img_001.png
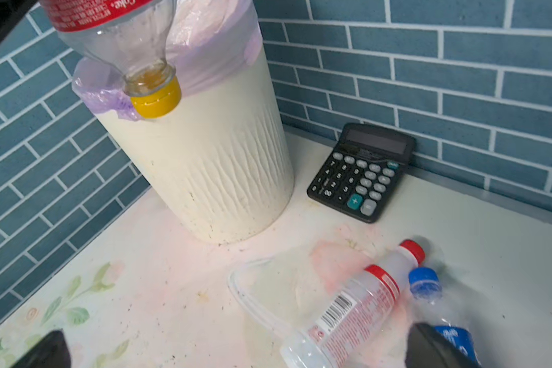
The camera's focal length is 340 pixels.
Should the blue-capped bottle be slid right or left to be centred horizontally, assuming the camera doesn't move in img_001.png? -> Left.
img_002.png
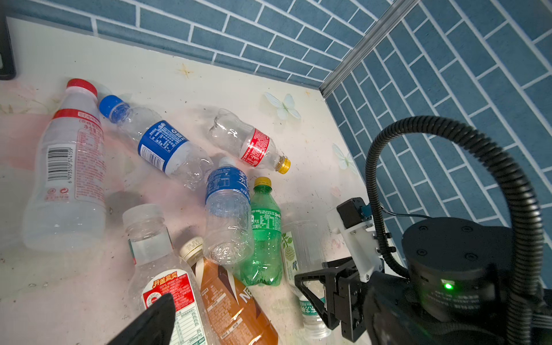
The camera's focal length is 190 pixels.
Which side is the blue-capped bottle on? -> Left.
